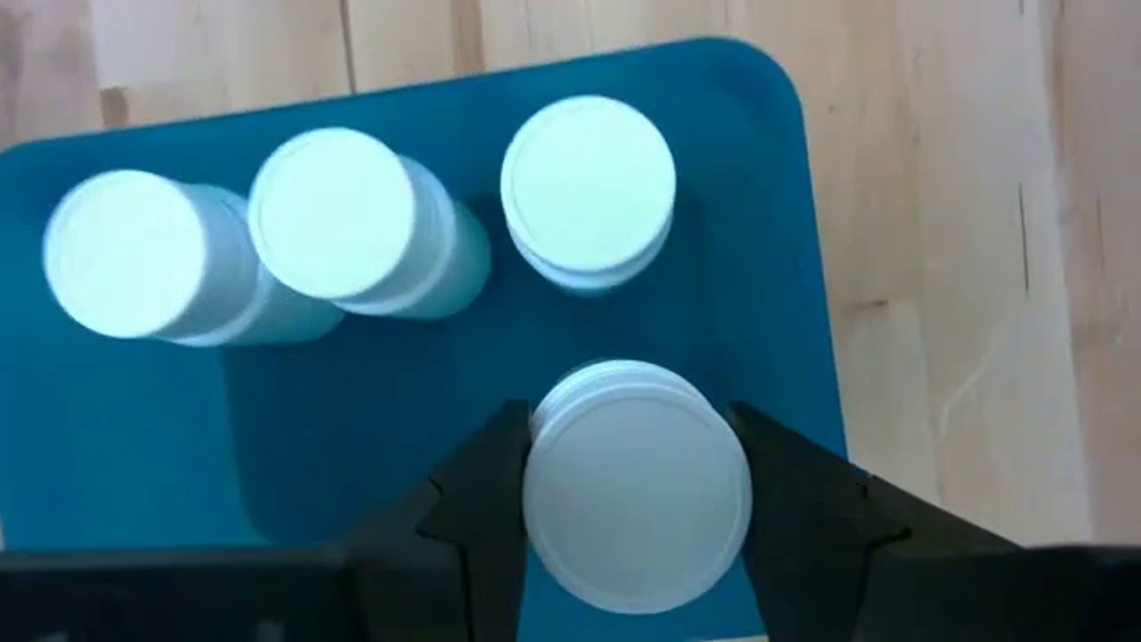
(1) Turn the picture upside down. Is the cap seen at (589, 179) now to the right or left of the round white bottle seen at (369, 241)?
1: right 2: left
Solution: 2: left
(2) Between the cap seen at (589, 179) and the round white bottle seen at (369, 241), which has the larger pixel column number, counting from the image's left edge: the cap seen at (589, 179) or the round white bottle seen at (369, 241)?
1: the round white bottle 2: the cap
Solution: 2: the cap
